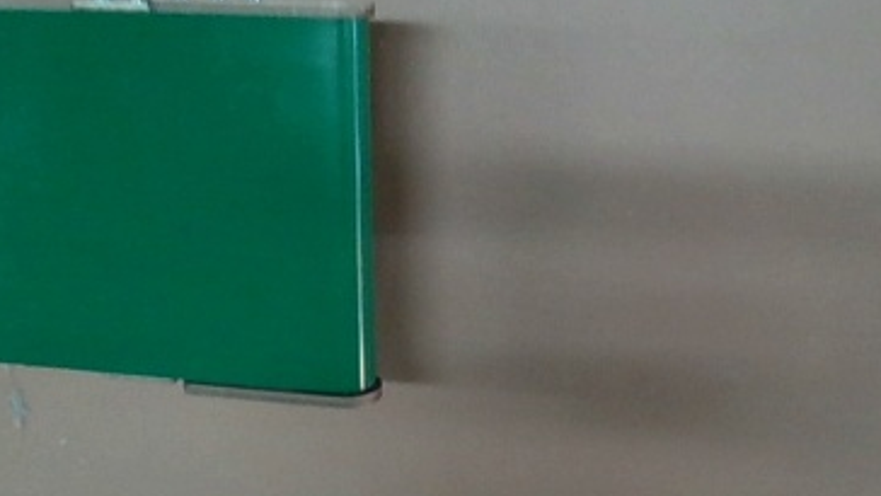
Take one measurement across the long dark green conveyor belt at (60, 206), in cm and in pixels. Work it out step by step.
Actual size ≈ 14.7 cm
Endpoints: (60, 10), (60, 366)
Apparent size = 366 − 10 = 356 px
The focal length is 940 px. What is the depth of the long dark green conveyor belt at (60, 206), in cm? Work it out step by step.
Distance from the camera = focal length × actual size ÷ apparent size = 940 × 14.7 ÷ 356 = 38.8 cm
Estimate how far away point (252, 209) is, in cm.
36.8
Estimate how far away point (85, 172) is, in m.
0.371
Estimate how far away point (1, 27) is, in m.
0.357
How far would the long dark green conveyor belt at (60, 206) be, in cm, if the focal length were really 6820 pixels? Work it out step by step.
Distance from the camera = focal length × actual size ÷ apparent size = 6820 × 14.7 ÷ 356 = 281.6 cm
